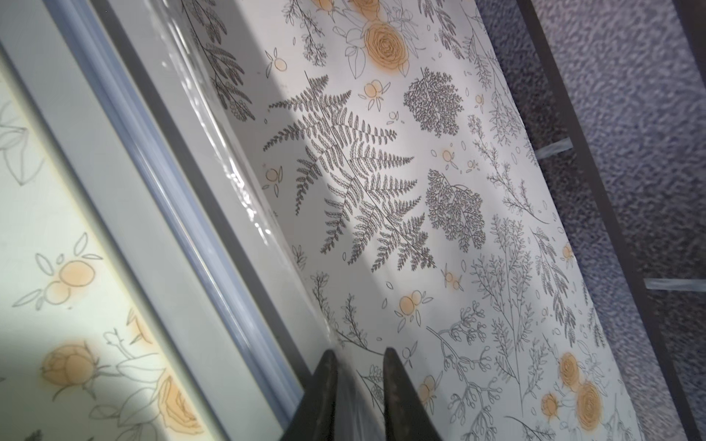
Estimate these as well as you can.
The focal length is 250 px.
How far is it from the surface at x=476, y=179 over to the surface at x=405, y=256 (centimeters)?
10.2 cm
From the camera's viewpoint, is the surface at x=381, y=39 closer in than the surface at x=591, y=339? Reply YES or NO.
YES
Determine whether the surface at x=476, y=179 is located at a distance greater than 40 cm from the camera. Reply YES or NO.
NO
What's the spatial distance between the surface at x=333, y=157 and the surface at x=381, y=39 (centimeters)?
11.1 cm
